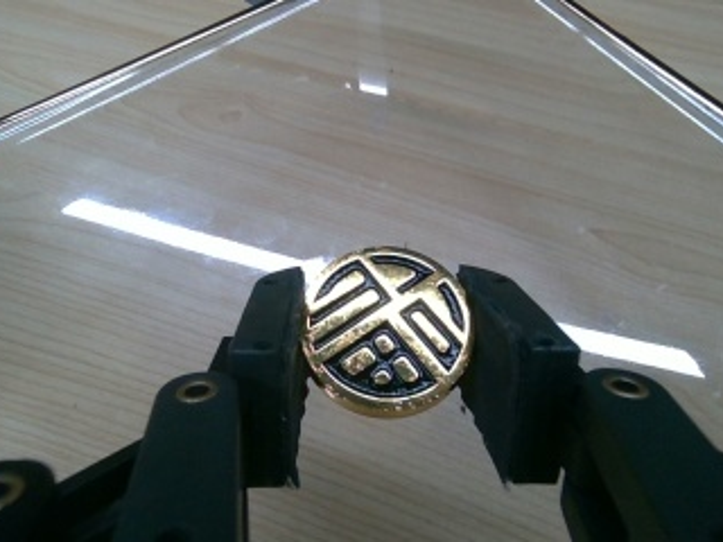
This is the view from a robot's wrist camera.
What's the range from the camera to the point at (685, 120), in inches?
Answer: 8.9 in
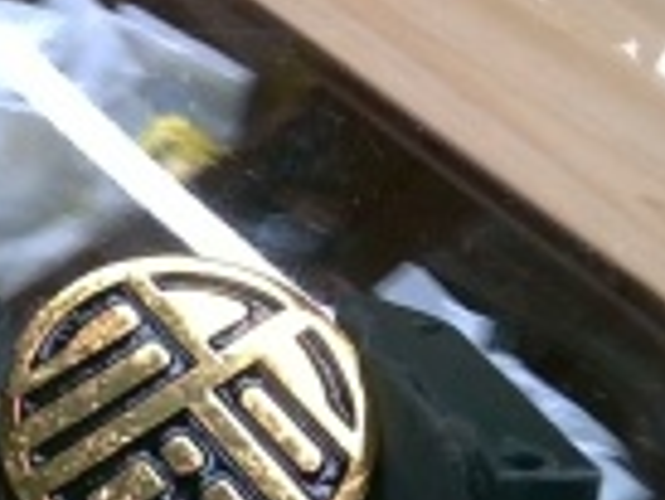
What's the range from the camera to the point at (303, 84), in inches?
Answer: 9.9 in
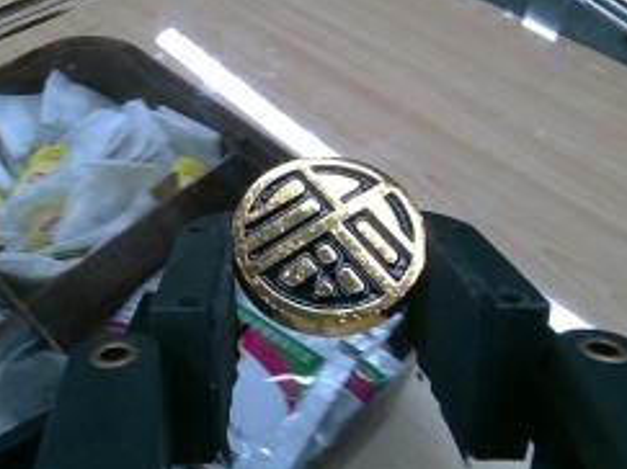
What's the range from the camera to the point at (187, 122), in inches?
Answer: 11.1 in
